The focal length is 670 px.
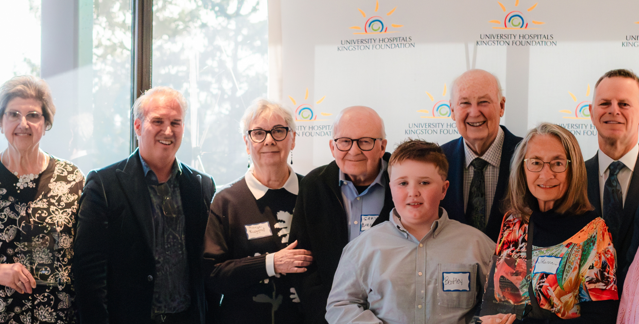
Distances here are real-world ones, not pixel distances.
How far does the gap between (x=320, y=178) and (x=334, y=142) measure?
6.0 inches

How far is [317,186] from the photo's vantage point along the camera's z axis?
2.60 meters

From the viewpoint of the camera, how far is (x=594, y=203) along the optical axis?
9.47 feet

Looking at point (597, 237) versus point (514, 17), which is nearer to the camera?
point (597, 237)

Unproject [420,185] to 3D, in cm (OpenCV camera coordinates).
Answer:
(33, 8, 225)

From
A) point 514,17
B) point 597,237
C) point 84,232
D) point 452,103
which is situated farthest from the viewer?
point 514,17

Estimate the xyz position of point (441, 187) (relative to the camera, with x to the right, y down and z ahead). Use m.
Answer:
(0.40, 0.09, 2.29)

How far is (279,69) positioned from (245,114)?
0.90 metres

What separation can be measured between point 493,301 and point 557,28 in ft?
6.24

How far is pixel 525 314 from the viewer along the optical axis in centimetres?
212

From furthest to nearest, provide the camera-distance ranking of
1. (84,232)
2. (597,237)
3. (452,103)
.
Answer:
(452,103)
(84,232)
(597,237)

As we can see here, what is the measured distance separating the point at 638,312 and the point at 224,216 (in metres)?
1.48

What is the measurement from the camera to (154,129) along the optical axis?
269 centimetres

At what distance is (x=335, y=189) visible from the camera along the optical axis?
8.59 feet

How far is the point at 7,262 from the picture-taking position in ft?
8.11

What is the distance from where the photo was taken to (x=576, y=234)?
213 cm

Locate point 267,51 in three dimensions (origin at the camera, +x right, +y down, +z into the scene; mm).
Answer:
(-298, -624, 3807)

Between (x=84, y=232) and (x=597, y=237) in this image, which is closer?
(x=597, y=237)

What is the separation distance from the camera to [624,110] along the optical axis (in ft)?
9.53

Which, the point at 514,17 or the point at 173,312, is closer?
the point at 173,312

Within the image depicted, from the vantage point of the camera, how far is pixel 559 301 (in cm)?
212

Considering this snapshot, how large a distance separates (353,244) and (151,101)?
1030 millimetres

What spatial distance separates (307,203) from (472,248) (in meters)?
0.65
